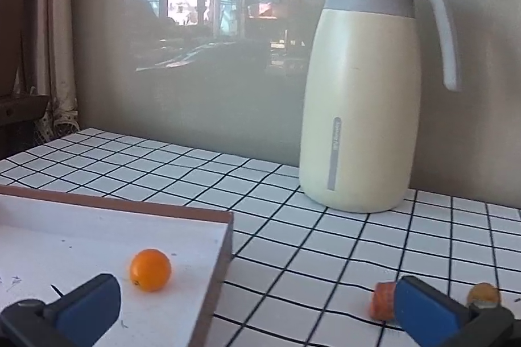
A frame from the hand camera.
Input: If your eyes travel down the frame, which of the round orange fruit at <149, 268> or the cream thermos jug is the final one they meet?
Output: The round orange fruit.
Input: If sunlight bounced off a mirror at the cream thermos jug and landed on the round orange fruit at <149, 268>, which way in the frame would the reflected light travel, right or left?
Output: Left.
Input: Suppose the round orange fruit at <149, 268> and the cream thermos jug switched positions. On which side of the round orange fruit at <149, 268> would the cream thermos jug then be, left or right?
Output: Left.
